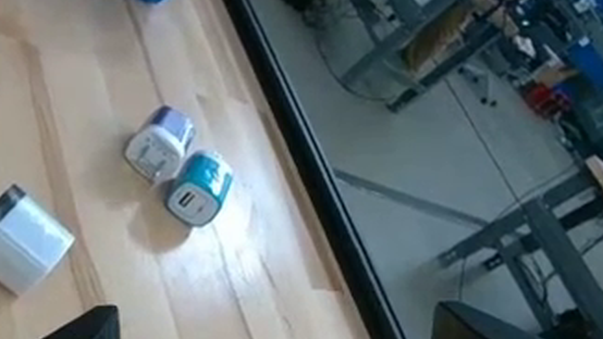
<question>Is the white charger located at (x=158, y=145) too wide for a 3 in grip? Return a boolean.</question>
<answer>False</answer>
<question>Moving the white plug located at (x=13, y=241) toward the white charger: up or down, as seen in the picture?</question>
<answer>up</answer>
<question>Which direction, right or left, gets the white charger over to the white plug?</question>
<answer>left</answer>
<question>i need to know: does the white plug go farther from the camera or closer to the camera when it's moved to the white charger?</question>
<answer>farther</answer>
